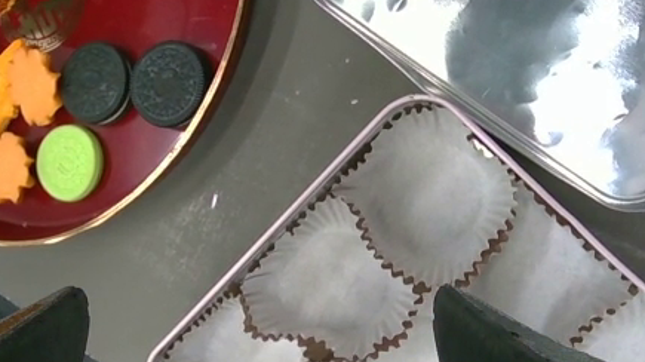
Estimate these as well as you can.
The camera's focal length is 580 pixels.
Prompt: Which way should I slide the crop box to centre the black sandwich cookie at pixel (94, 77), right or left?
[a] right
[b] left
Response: b

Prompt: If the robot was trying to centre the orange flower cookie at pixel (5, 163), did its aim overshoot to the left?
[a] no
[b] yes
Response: a

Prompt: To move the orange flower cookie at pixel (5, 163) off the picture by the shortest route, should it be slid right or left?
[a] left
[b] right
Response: a

